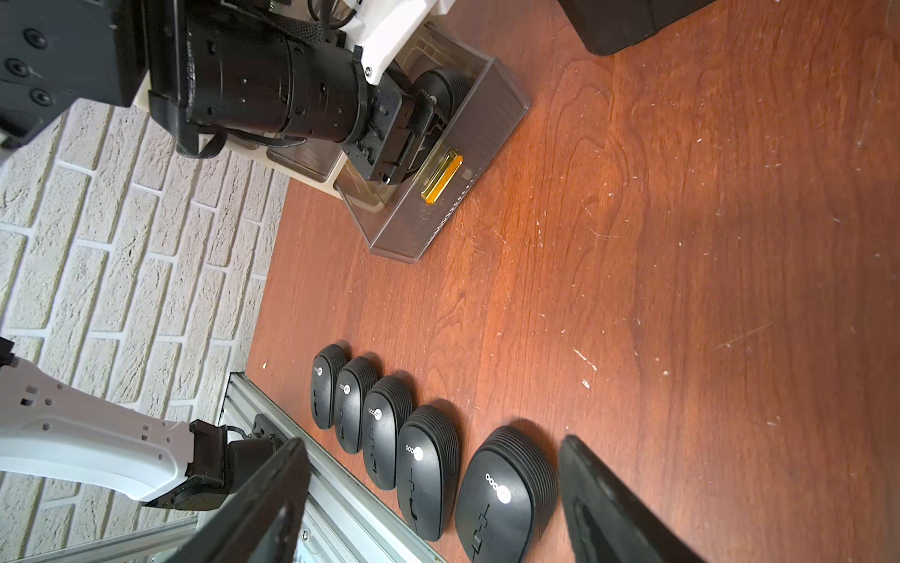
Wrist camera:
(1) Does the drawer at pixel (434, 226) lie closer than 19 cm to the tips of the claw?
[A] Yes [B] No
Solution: B
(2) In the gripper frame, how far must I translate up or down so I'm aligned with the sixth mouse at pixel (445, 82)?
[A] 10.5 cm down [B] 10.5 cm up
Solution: B
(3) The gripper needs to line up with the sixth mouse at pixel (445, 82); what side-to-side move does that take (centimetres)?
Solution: 0.5 cm to the right.
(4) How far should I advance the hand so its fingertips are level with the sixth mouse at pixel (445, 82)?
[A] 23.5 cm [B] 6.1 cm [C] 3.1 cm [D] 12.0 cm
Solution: A
